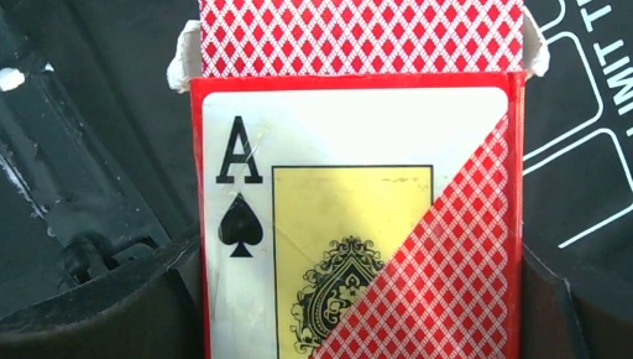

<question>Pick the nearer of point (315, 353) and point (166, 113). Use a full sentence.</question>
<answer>In the comparison between point (315, 353) and point (166, 113), the closer to the camera is point (315, 353).</answer>
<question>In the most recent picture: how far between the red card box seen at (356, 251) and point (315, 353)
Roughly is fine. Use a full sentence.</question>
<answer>Taking depth into account, the red card box seen at (356, 251) and point (315, 353) are 2 cm apart.</answer>
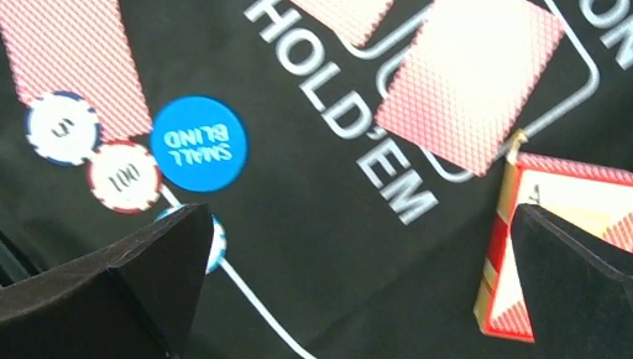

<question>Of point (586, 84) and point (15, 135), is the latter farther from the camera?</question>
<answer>Yes.</answer>
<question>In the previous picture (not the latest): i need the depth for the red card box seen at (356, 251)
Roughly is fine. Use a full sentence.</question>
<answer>The depth at the red card box seen at (356, 251) is 10 cm.</answer>
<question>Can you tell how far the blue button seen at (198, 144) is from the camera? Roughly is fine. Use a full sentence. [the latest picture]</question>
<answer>The range from the camera to the blue button seen at (198, 144) is 28 cm.</answer>
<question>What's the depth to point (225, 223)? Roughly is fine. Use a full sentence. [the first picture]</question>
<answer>Looking through the camera, point (225, 223) is about 11 cm away.</answer>
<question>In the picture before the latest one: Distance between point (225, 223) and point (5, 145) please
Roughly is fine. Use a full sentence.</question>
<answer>distance from point (225, 223) to point (5, 145) is roughly 31 cm</answer>
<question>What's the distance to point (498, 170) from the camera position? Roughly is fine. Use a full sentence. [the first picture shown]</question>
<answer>The distance between the camera and point (498, 170) comes out to 10 cm.</answer>
